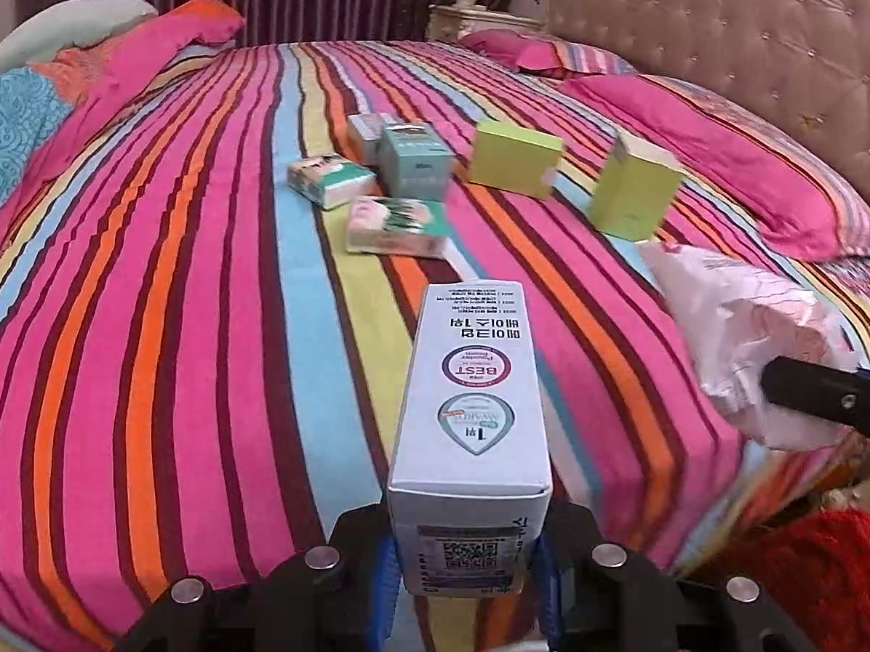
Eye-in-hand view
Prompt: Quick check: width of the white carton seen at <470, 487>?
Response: 29 mm

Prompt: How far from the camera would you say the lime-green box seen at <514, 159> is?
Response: 376 mm

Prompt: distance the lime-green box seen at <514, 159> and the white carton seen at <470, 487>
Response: 370 mm

